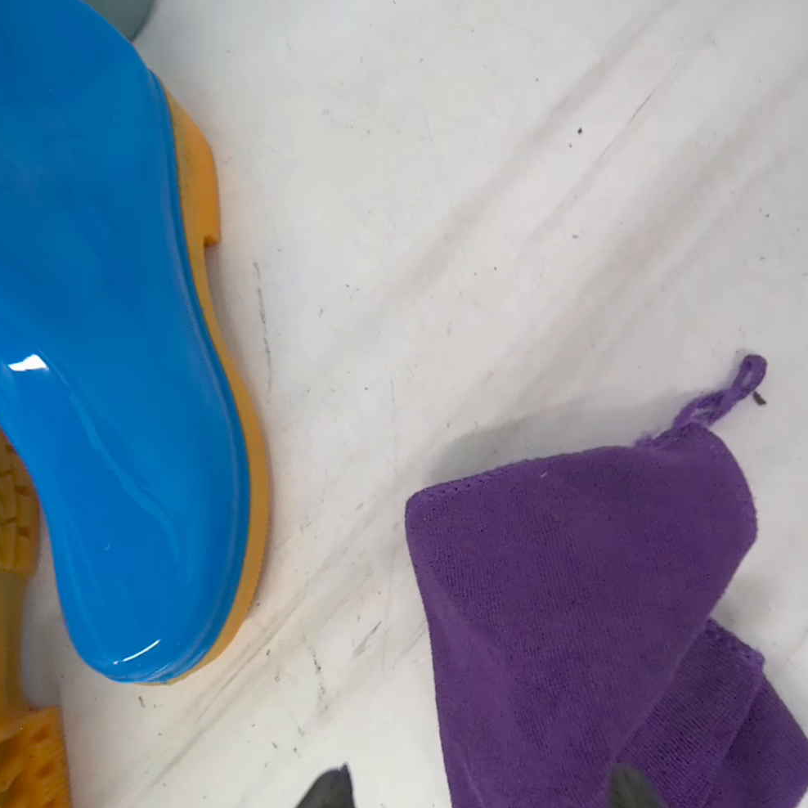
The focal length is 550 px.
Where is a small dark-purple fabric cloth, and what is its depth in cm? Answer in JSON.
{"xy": [574, 554], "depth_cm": 16.5}
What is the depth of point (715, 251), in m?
0.20
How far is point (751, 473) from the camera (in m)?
0.19
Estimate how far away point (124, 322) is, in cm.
19.2
